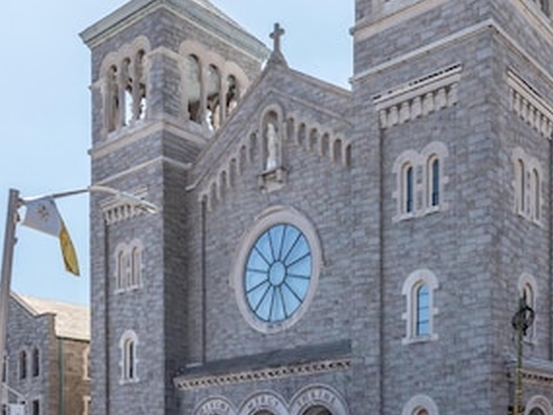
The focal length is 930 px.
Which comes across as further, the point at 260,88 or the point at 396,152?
the point at 260,88

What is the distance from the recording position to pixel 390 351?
30735 millimetres

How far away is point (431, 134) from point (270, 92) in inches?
361

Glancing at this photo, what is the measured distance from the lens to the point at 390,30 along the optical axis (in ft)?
109

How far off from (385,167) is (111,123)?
17.9 meters

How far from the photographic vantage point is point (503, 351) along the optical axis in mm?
28296

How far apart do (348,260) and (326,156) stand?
4.31 m

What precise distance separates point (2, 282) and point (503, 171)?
59.7 feet

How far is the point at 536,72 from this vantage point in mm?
32582

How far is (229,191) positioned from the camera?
40022mm

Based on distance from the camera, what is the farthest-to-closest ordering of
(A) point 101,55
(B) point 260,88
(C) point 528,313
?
(A) point 101,55 > (B) point 260,88 > (C) point 528,313

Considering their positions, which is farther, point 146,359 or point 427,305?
point 146,359

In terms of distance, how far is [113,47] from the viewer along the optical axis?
45872 millimetres

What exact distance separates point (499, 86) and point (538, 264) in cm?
654

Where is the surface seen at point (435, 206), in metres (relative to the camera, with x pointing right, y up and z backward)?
(5.29, 0.04, -30.42)

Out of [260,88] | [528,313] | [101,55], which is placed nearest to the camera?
[528,313]

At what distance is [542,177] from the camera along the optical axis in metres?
32.8

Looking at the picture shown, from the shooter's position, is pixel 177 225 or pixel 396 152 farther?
pixel 177 225

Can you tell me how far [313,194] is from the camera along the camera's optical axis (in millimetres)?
36221

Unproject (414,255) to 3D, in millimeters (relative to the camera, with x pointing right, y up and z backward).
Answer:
(4621, -1590, -30727)

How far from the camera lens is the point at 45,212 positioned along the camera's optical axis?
16.5 metres

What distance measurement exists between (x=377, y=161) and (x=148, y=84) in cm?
1467

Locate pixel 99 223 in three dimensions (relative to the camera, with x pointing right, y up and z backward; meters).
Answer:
(-8.14, -0.80, -44.35)
